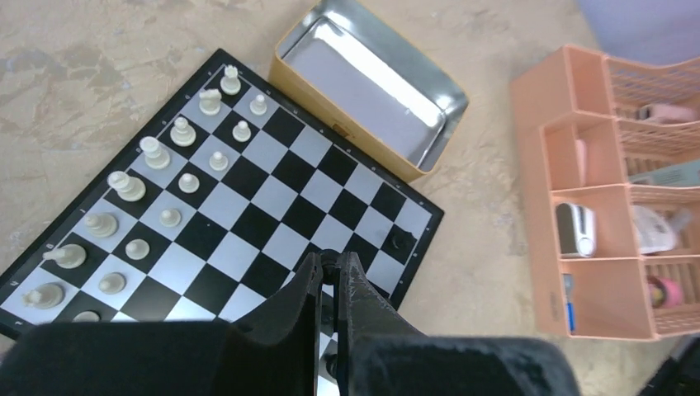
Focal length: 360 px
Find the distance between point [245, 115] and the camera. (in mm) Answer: 332 mm
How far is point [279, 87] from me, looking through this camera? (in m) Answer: 0.351 m
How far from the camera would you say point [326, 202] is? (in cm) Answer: 34.2 cm
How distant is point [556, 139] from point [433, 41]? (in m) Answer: 0.195 m
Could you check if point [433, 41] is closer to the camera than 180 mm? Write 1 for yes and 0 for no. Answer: 0
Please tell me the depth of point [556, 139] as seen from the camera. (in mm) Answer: 428 mm
